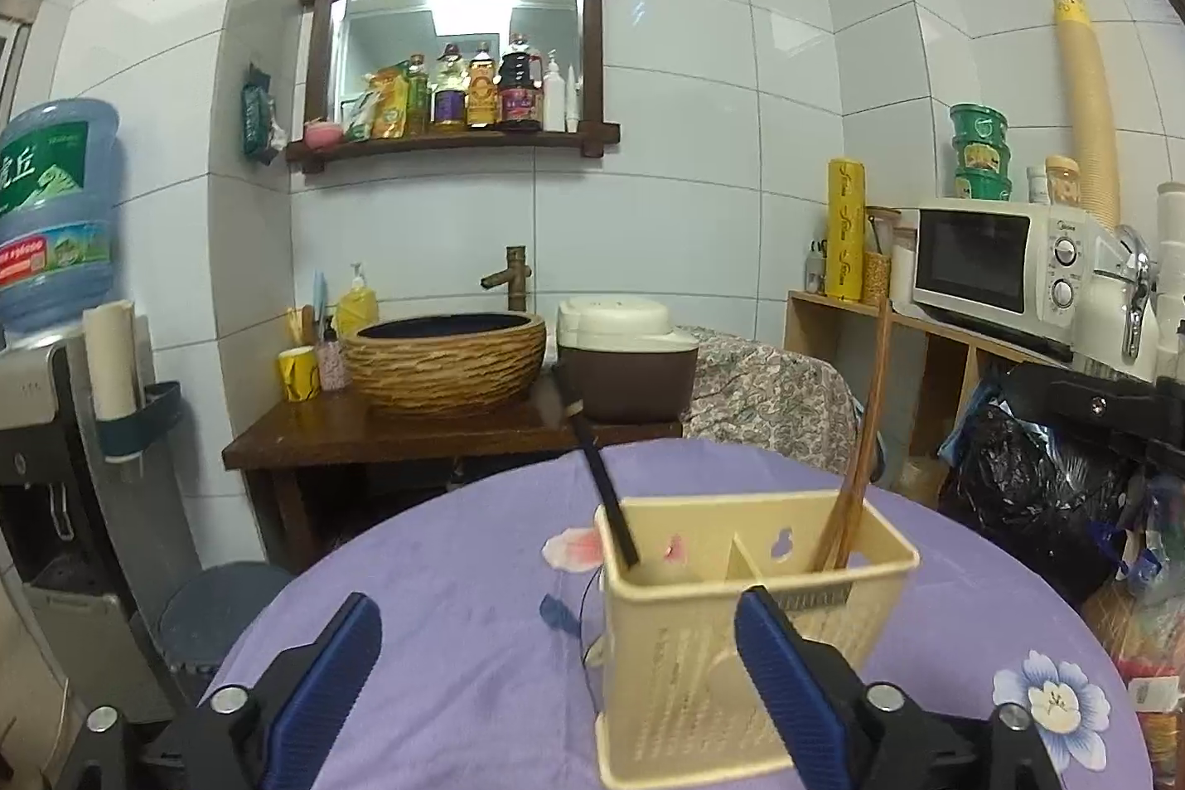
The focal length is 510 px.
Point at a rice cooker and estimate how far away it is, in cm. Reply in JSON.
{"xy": [628, 364], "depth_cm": 75.5}
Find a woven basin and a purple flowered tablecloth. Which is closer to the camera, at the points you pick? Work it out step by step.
Woven basin: at (444, 357), depth ≈ 77.1 cm
Purple flowered tablecloth: at (433, 564), depth ≈ 44.8 cm
Compare the depths: 44.8 < 77.1
Closer: purple flowered tablecloth
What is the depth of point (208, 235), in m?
0.65
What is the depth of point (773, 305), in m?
1.27
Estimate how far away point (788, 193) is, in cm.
114.9
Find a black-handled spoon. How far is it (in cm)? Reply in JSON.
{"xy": [603, 481], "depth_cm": 23.2}
